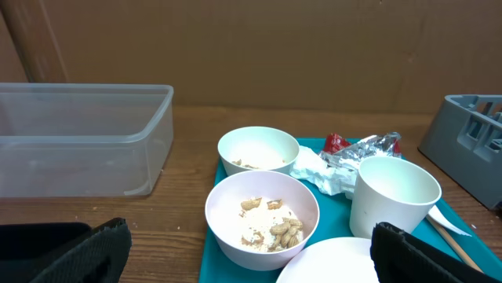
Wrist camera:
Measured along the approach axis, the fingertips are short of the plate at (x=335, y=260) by 11 centimetres.
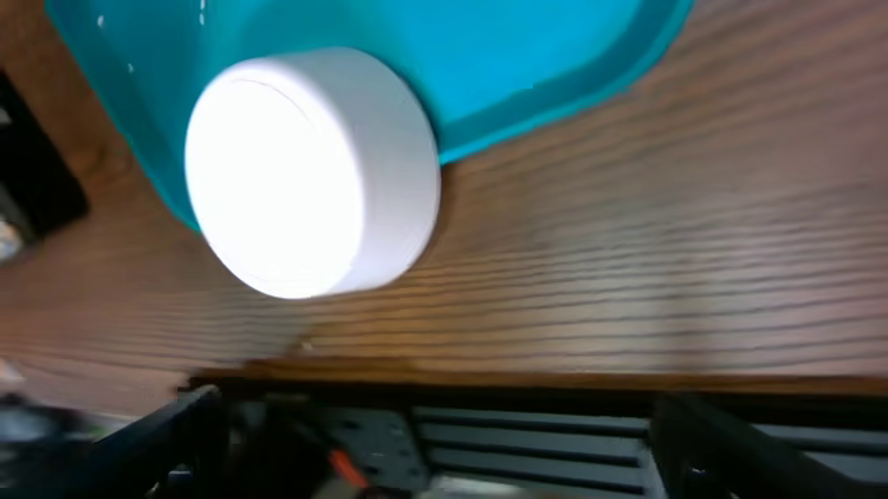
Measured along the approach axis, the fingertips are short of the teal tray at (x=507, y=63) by 12 centimetres.
